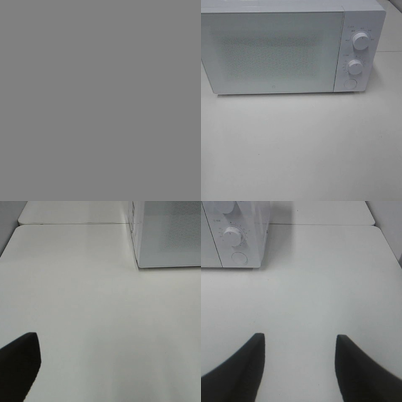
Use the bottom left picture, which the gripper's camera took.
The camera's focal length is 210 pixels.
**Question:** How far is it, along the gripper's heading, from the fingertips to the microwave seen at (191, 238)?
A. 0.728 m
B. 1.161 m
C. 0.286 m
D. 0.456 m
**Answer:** C.

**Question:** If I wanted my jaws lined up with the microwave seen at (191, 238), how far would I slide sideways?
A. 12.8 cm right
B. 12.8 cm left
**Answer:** A.

